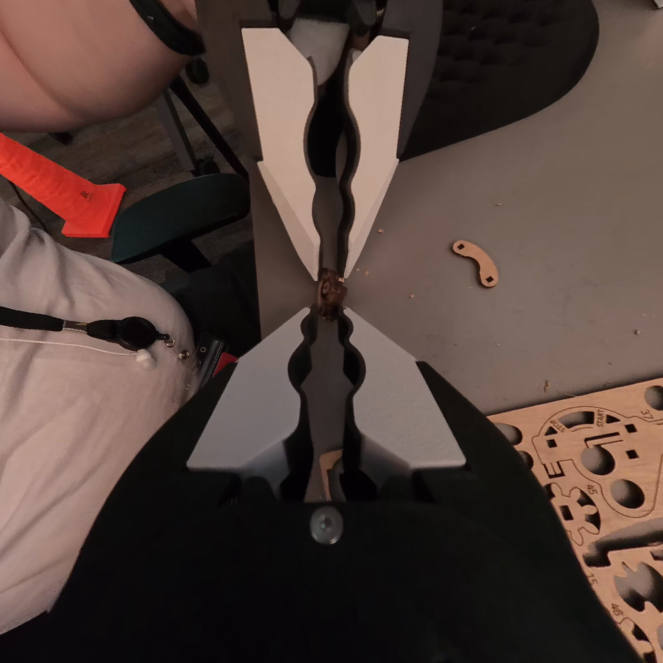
Q1. Please tell me the depth of the assembly seen at 330,292 as seen from the camera. (in meters) Roughly is fine. Leave out the unit.
A1. 0.15

Q2. In this image, which is closer: the spot at 57,56 or the chair seen at 179,215?
A2. spot at 57,56

Q3. checking depth order, the spot at 14,278 or the spot at 483,290 nearer the camera?
A3. spot at 483,290

